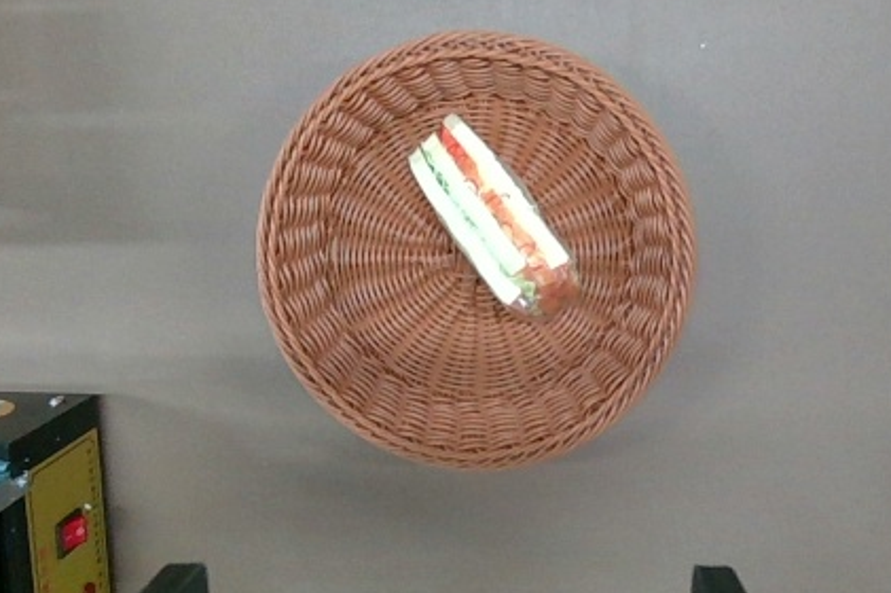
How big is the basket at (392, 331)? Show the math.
True size ≈ 29.0 cm
Edge pixels: (477, 32), (477, 466)
Size in pixels = 466 − 32 = 434 px
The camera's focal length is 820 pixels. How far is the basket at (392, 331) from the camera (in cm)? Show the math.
Distance from the camera = focal length × true size / size in pixels = 820 × 29.0 / 434 = 54.8 cm
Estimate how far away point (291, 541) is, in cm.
64.5
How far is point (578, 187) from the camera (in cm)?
58.1
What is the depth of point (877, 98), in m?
0.58
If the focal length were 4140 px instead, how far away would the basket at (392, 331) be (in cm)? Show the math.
Distance from the camera = focal length × true size / size in pixels = 4140 × 29.0 / 434 = 276.6 cm
